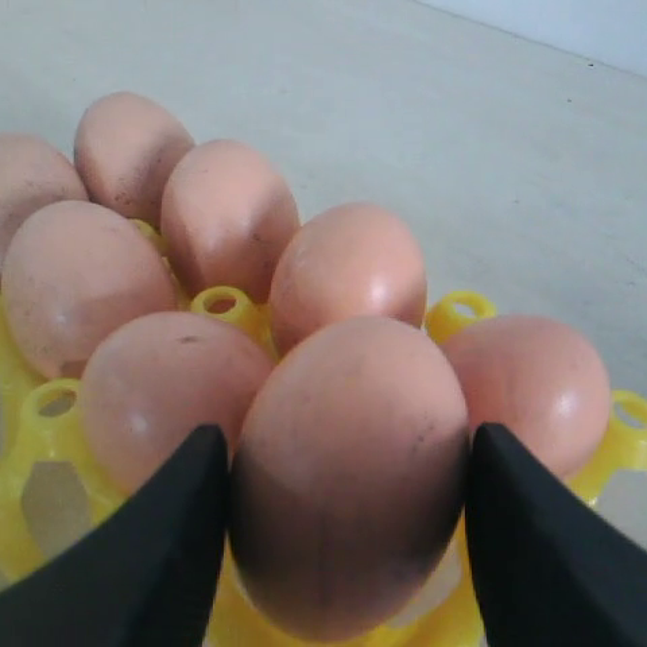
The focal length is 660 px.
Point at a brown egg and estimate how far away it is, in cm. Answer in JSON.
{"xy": [353, 450], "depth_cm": 9.8}
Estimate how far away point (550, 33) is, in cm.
42.3
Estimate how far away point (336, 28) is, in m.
0.451
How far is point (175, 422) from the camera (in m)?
0.130
